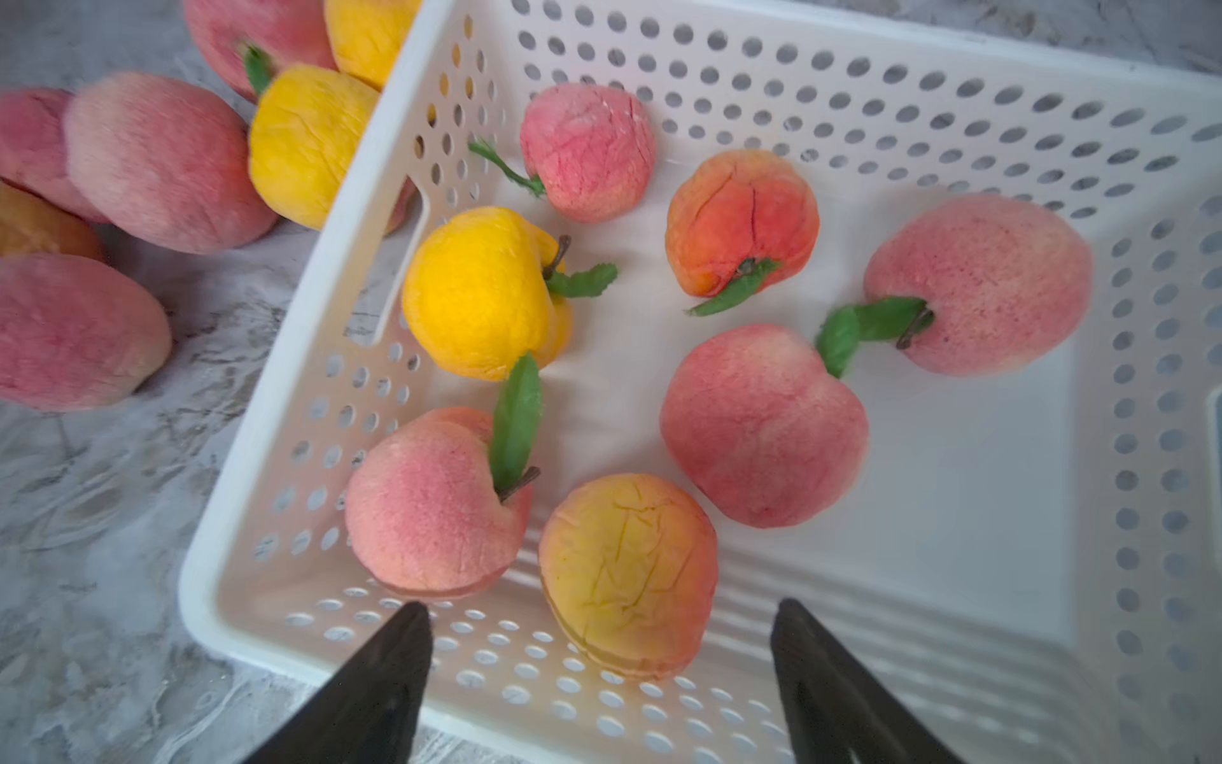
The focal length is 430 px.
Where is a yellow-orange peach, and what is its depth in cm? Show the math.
Pixel: (629, 575)
Opposite edges: (538, 551), (714, 595)
Apparent span = sqrt((714 - 538)^2 + (595 - 551)^2) = 181 px
True span: about 6.3 cm
Distance = focal length * true span / apparent span = 430 * 6.3 / 181 = 15.0 cm
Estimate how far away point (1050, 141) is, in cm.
17.4
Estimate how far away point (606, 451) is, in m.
0.210
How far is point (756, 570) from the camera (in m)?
0.198
